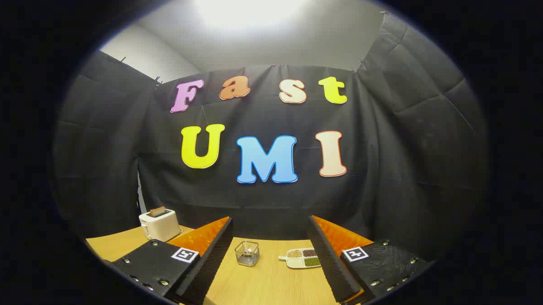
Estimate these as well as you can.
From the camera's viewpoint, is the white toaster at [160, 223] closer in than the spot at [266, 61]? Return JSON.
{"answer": true}
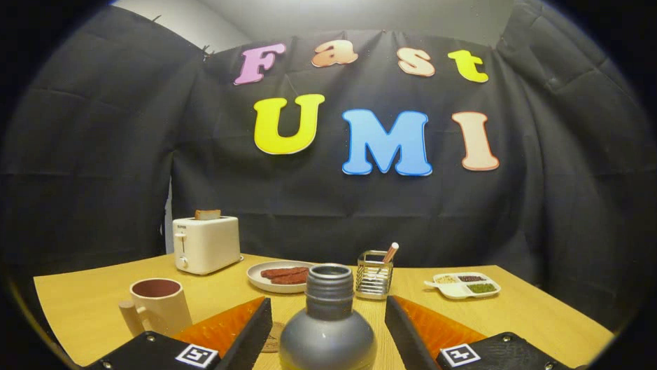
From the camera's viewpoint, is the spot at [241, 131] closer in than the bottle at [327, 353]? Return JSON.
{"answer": false}
